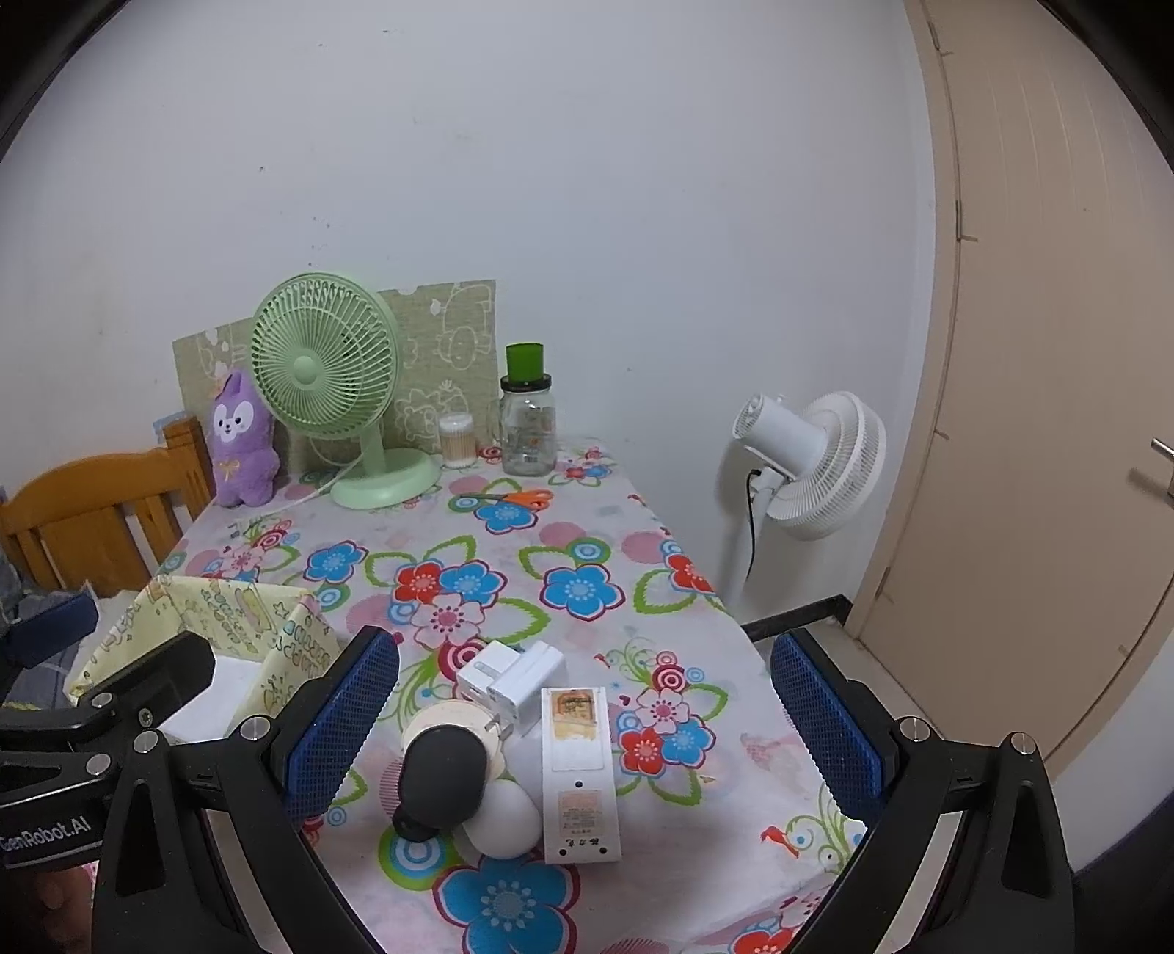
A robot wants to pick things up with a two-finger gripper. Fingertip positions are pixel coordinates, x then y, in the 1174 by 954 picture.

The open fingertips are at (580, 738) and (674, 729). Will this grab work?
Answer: No

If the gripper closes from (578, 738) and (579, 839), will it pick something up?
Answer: No

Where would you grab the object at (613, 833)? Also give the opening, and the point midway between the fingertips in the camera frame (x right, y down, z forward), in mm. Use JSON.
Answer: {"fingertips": [[528, 786], [628, 782]], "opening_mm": 65, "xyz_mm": [-3, 181, 249]}

